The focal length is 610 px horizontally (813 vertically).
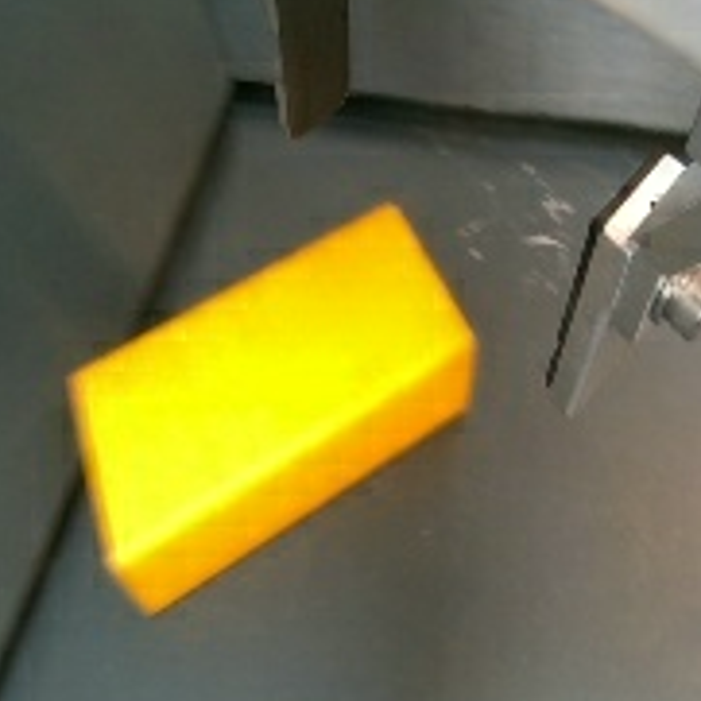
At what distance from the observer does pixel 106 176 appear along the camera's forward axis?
0.671ft

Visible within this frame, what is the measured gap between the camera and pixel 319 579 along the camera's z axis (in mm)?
167

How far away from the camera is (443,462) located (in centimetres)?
18.0

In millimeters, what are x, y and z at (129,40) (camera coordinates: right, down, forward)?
(-79, -84, 222)

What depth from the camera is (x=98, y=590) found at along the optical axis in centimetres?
17.1

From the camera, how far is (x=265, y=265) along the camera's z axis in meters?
0.220

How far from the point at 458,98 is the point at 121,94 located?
124mm

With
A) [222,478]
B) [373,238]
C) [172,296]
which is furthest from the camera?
[172,296]

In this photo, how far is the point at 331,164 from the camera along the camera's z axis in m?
0.241

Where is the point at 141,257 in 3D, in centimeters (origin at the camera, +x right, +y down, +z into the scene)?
(-7.0, -2.3, 20.8)

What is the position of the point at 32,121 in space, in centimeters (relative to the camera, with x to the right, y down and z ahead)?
(-9.7, -5.3, 19.1)

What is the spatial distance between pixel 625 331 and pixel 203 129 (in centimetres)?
17.7

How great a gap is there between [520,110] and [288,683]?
0.175m

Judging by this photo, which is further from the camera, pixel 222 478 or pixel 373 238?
pixel 373 238

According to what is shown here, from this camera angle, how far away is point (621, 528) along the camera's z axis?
167 millimetres

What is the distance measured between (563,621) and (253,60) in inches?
7.80

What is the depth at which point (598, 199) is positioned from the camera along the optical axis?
0.733 feet

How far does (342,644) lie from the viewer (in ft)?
0.523

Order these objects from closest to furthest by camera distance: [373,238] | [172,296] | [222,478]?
[222,478] → [373,238] → [172,296]

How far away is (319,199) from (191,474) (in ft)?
0.352

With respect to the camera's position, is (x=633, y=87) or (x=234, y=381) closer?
(x=234, y=381)

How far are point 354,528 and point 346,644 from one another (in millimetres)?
24

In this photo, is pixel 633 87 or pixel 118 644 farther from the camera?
pixel 633 87
